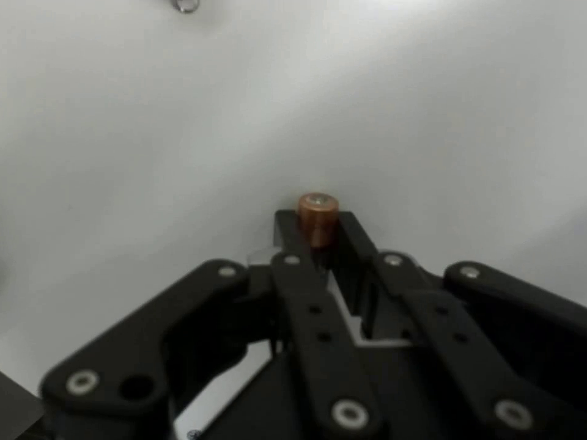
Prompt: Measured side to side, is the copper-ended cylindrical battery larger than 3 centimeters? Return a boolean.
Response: false

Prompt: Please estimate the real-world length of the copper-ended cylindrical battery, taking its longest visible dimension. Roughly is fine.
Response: about 2 centimeters

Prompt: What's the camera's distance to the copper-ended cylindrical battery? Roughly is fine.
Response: about 15 centimeters

